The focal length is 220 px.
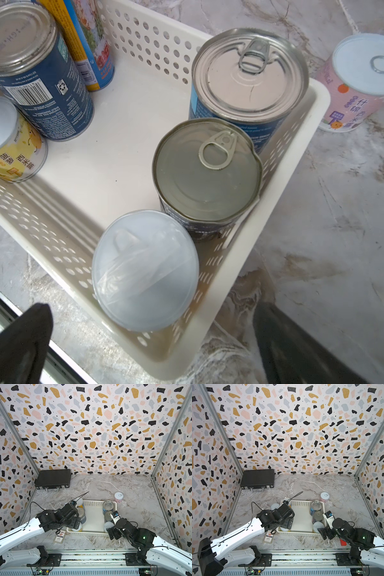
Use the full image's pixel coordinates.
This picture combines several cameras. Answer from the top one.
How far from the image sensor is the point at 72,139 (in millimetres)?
267

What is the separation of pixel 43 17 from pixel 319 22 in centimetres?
38.0

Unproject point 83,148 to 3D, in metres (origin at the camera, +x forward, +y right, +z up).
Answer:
(0.264, -0.144, 0.054)

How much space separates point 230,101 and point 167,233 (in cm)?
10.2

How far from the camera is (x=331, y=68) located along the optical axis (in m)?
0.255

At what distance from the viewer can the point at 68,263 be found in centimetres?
16.8

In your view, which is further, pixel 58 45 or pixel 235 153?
pixel 58 45

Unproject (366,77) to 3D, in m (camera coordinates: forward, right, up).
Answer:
(0.249, 0.169, 0.106)

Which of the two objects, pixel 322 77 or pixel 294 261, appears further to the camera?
pixel 322 77

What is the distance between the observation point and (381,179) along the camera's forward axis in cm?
28.3

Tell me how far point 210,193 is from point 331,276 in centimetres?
17.6

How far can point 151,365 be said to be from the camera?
133mm

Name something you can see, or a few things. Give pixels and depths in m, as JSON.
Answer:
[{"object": "table", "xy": [350, 232], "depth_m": 0.260}, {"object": "pink can", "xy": [357, 90], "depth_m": 0.244}]

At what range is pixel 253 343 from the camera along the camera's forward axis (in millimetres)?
217

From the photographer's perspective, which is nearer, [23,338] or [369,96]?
[23,338]

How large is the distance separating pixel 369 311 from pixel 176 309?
0.670 ft

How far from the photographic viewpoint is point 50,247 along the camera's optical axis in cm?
16.8

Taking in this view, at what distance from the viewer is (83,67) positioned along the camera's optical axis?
0.253m
